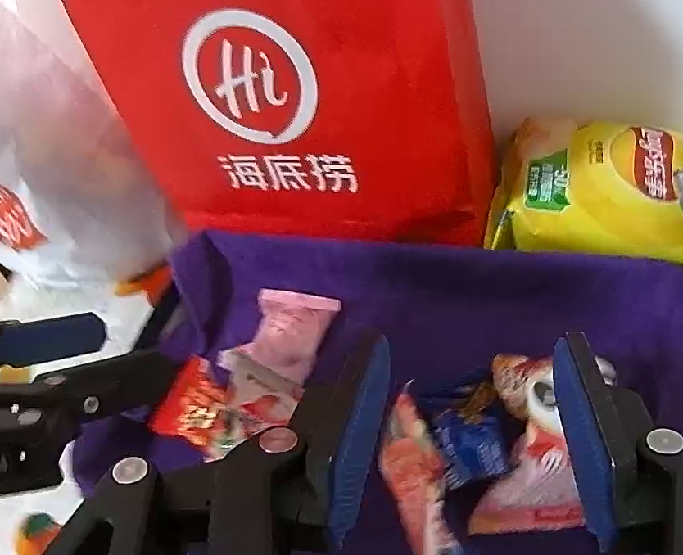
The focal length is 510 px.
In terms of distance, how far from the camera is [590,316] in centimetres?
25.7

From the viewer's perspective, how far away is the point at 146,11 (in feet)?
0.765

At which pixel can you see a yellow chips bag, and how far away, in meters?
(599,192), 0.274 meters

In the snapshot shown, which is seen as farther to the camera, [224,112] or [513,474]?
[224,112]

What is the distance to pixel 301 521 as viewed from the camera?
0.072 metres

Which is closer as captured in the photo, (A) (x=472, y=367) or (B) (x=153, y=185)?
(A) (x=472, y=367)

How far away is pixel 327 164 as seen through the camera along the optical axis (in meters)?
0.281

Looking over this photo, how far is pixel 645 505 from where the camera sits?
6.0cm

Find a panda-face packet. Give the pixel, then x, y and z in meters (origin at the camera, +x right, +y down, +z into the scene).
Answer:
(534, 445), at (0.075, 0.071, 0.189)

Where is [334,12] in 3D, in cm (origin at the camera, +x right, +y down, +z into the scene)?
(-0.8, -11.6, 20.3)

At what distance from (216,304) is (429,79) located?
0.728 feet

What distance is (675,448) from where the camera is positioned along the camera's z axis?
0.212 feet

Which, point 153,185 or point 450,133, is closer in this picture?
point 450,133

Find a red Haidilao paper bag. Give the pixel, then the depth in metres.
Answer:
(298,51), 0.227 metres

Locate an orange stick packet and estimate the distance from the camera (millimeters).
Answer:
(428,510), 195 millimeters

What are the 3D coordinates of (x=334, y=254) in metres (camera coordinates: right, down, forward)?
(-0.005, -0.015, 0.327)

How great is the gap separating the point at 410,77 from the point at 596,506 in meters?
0.198

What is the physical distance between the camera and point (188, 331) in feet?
1.130

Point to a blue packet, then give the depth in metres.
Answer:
(473, 441), 0.218 metres

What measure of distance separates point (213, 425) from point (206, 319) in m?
0.094

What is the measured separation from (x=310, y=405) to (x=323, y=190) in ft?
0.720

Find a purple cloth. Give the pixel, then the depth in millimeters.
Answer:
(461, 290), 296 millimeters

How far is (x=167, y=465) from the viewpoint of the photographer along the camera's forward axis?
11.41 inches
